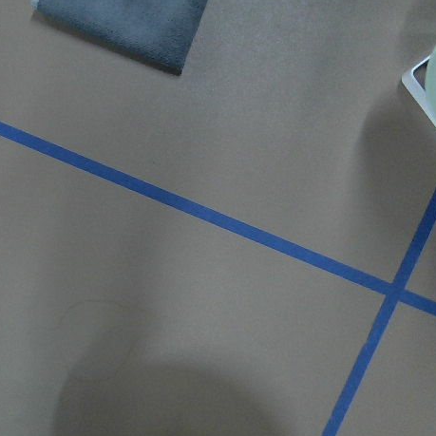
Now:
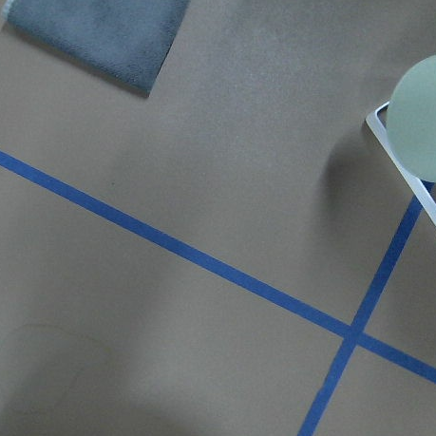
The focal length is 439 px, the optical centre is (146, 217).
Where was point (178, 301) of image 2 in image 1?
[222, 271]
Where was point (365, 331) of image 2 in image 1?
[406, 288]
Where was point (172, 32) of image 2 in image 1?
[201, 7]
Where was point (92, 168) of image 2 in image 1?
[131, 149]
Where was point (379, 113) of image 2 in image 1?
[415, 72]
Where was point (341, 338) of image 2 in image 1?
[383, 296]
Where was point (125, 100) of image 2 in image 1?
[159, 79]
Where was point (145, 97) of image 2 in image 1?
[178, 74]
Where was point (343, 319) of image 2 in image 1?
[384, 278]
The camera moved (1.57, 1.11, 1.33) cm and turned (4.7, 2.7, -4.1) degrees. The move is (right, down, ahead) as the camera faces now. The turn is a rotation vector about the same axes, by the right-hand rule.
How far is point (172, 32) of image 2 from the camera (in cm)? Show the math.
Match in image 1: (201, 7)
Lens distortion: small
With the camera's turn undone = (201, 7) rotated by (-4.7, -2.7, 4.1) degrees = (192, 54)
Disparity in y = 54 - 32 = 22 px
Pixels from centre = 54 - 217 = -163 px
Depth = (focal length × move down - pixels from centre × move ahead) / disparity = (439 × 1.11 - (-163) × 1.33) / 22 = (487.29 - (-216.79)) / 22 = 704.08 / 22 = 32.0 cm
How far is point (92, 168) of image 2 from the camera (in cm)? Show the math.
Match in image 1: (131, 149)
Lens distortion: small
With the camera's turn undone = (131, 149) rotated by (-4.7, -2.7, 4.1) degrees = (114, 184)
Disparity in x = 114 - 92 = 22 px
Pixels from centre = 114 - 146 = -32 px
Depth = (focal length × move right - pixels from centre × move ahead) / disparity = (439 × 1.57 - (-32) × 1.33) / 22 = (689.23 - (-42.56)) / 22 = 731.79 / 22 = 33.3 cm
